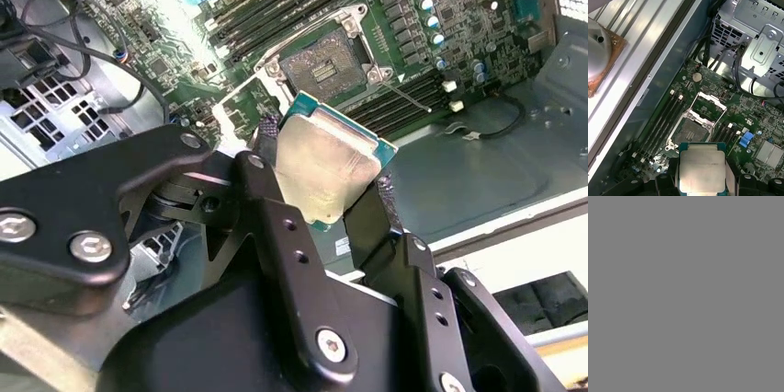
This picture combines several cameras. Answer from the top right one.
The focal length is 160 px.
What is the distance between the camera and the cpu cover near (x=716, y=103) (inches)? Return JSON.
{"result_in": 11.6}

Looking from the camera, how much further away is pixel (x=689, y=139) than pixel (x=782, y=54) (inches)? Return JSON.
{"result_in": 2.8}

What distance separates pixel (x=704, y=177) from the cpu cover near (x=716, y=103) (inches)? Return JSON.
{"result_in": 6.5}

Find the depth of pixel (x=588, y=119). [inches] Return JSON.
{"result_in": 14.8}

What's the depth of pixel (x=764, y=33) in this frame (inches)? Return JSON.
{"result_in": 10.4}

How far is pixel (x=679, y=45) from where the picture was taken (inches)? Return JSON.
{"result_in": 10.0}

